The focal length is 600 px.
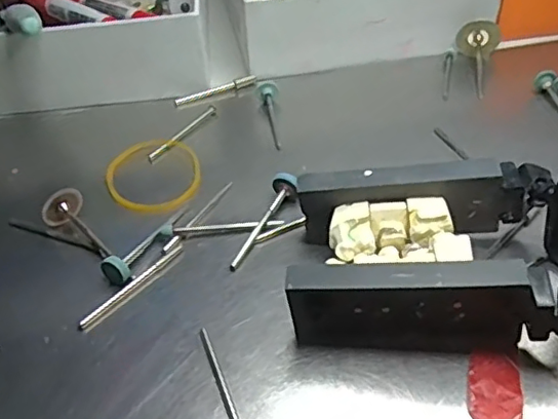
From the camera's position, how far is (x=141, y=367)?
332 millimetres

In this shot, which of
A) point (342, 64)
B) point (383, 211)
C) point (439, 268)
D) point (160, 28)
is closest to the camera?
point (439, 268)

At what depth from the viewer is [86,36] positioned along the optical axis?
0.890 ft

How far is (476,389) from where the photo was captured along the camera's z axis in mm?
164

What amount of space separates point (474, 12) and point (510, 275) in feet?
0.631

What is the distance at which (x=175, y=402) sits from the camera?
0.335m

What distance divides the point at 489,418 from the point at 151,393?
216mm

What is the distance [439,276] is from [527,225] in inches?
2.73

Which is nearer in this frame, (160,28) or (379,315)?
(379,315)

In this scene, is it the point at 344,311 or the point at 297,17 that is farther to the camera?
the point at 297,17

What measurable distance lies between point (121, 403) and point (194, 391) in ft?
0.139

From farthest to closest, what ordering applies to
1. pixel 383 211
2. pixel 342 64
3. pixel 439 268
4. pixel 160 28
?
pixel 342 64, pixel 160 28, pixel 383 211, pixel 439 268

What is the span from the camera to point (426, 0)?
0.968 feet

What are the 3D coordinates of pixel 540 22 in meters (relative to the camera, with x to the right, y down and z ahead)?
(0.141, -0.101, 0.325)

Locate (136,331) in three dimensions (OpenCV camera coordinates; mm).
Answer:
(-80, 69, 339)

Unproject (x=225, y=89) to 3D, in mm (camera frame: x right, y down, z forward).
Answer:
(-27, -60, 300)

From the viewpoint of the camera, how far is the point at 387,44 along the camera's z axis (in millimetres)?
307

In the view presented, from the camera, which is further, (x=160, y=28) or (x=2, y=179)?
(x=2, y=179)

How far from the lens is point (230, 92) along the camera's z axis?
0.991 feet

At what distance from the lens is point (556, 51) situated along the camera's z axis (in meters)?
0.320

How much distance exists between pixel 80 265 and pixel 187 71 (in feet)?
0.406

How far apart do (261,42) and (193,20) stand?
0.119 feet

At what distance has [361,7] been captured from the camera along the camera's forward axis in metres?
0.293
